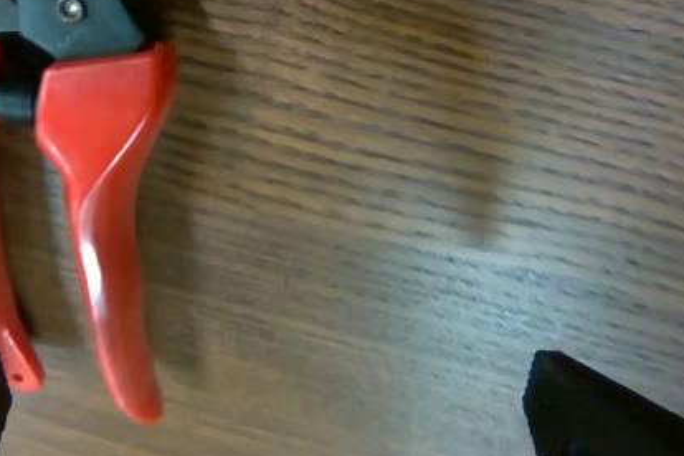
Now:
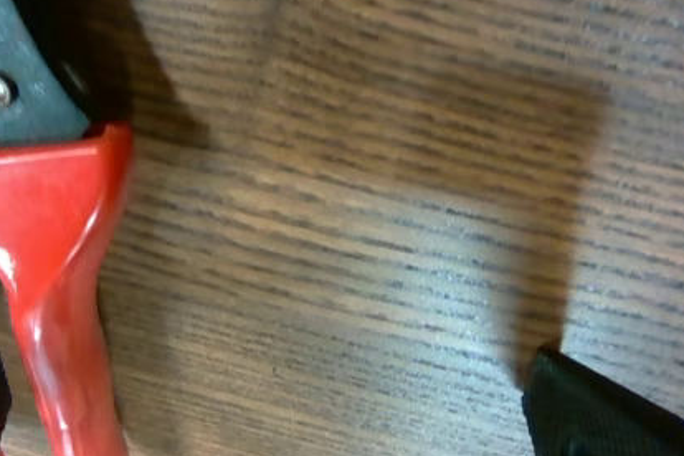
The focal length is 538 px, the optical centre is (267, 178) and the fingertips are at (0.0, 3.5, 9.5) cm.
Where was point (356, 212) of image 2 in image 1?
[357, 126]
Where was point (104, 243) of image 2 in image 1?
[147, 151]
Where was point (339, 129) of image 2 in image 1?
[343, 52]
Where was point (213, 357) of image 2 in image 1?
[233, 269]
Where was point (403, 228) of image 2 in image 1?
[397, 141]
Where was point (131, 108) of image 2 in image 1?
[172, 34]
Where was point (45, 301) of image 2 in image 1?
[96, 198]
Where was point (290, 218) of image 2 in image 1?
[301, 133]
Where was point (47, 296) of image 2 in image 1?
[98, 193]
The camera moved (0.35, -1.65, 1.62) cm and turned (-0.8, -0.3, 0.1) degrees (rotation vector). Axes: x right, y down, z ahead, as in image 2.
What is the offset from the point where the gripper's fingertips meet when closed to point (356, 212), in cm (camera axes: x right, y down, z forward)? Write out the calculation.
In image 1: (357, 126)
Lens distortion: small
With the camera's turn undone = (357, 126) rotated by (0.8, 0.3, -0.1) degrees = (360, 118)
Shift in y = 118 - 212 = -94 px
Pixels from centre = 118 - 178 = -60 px
Depth = (focal length * move down - pixels from centre * move ahead) / shift = (538 * (-1.65) - (-60) * 1.62) / (-94) = (-887.7 - (-97.2)) / (-94) = -790.5 / (-94) = 8.4 cm
Right of the camera = (x - centre x) * depth / focal length = (356 - 267) * 8.4 / 538 = 1.4 cm
Down from the camera = (y - centre y) * depth / focal length = (212 - 178) * 8.4 / 538 = 0.5 cm
From the fingertips = (right, down, depth) - fingertips = (1.4, 0.5, 8.4) - (0.0, 3.5, 9.5) = (1.4, -3.0, -1.1) cm
Between the fingers? no
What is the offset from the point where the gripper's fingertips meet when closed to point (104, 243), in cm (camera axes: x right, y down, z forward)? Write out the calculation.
In image 1: (147, 151)
Lens distortion: small
With the camera's turn undone = (147, 151) rotated by (0.8, 0.3, -0.1) degrees = (150, 144)
Shift in y = 144 - 243 = -99 px
Pixels from centre = 144 - 178 = -34 px
Depth = (focal length * move down - pixels from centre * move ahead) / shift = (538 * (-1.65) - (-34) * 1.62) / (-99) = (-887.7 - (-55.08)) / (-99) = -832.62 / (-99) = 8.4 cm
Right of the camera = (x - centre x) * depth / focal length = (104 - 267) * 8.4 / 538 = -2.5 cm
Down from the camera = (y - centre y) * depth / focal length = (243 - 178) * 8.4 / 538 = 1.0 cm
From the fingertips = (right, down, depth) - fingertips = (-2.5, 1.0, 8.4) - (0.0, 3.5, 9.5) = (-2.5, -2.5, -1.1) cm
Between the fingers? no
